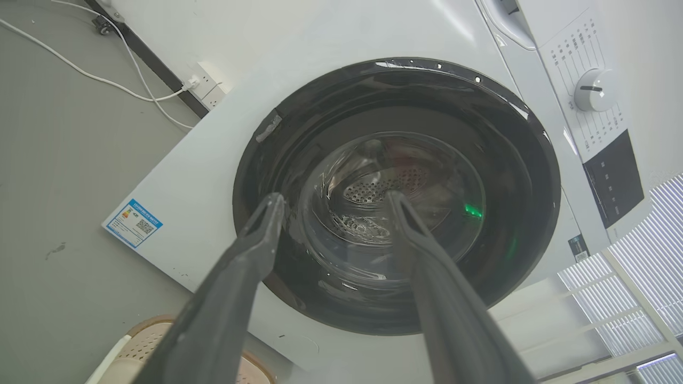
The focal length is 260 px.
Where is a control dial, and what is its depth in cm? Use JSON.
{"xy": [596, 92], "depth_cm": 34.6}
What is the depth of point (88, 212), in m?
0.51
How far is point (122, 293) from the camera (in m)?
0.48
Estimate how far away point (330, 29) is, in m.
0.32
